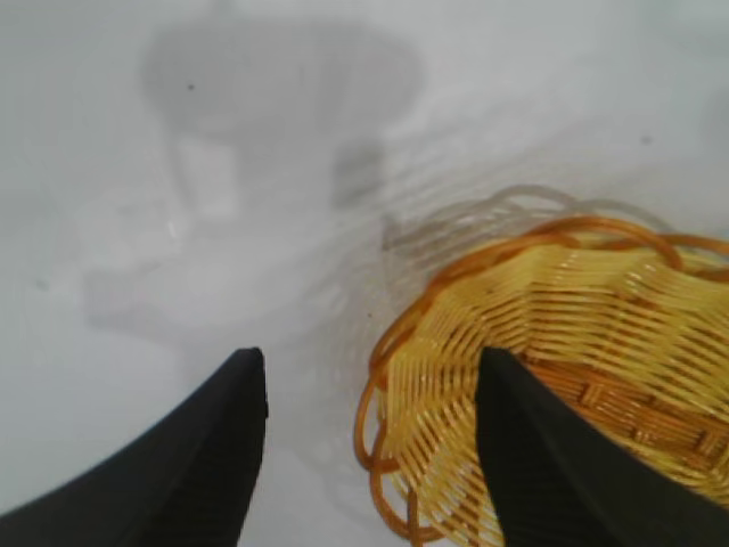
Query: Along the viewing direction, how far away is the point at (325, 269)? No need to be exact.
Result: About 18 cm
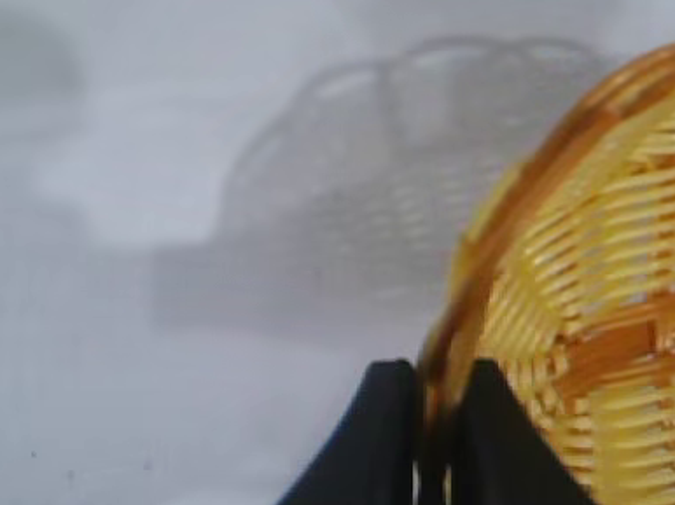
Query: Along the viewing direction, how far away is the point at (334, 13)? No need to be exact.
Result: About 22 cm
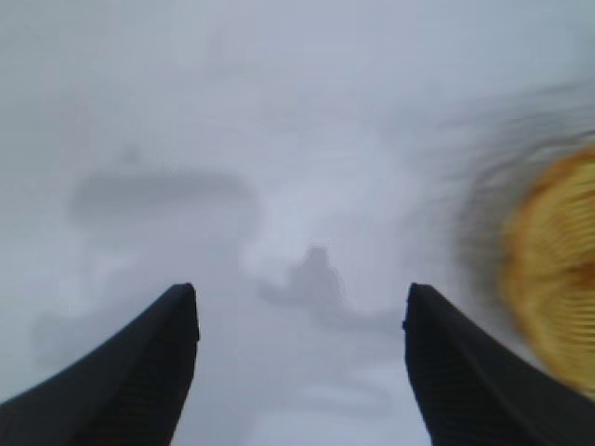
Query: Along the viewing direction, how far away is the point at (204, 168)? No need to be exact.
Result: About 20 cm
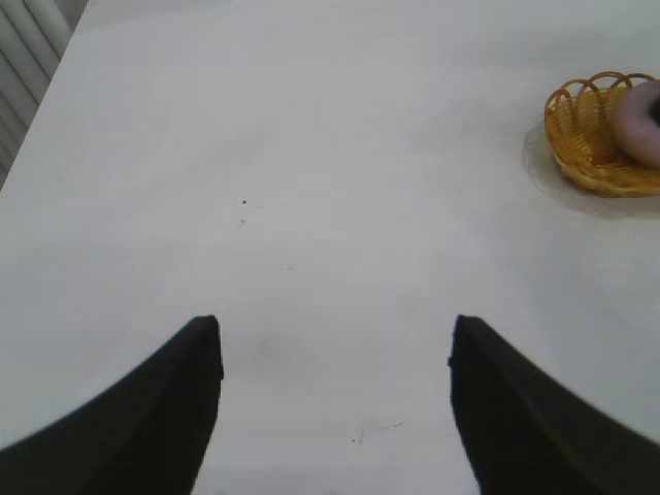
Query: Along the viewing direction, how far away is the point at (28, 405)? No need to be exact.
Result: About 31 cm
